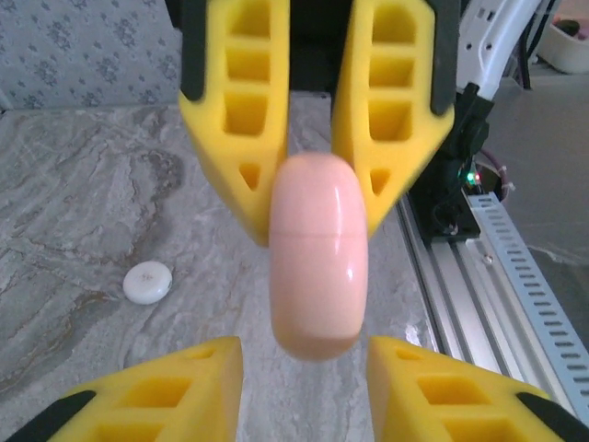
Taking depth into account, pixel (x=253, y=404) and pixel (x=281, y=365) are 4.1 centimeters apart.
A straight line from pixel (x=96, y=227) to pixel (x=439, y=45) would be 47.2 centimeters long.
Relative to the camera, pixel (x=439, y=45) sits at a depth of 8.7 centimeters.
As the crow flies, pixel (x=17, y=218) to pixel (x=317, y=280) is 54.4 centimeters.
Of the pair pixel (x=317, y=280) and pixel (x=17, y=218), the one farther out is pixel (x=17, y=218).
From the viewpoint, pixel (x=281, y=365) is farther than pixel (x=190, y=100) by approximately 25.2 centimeters.
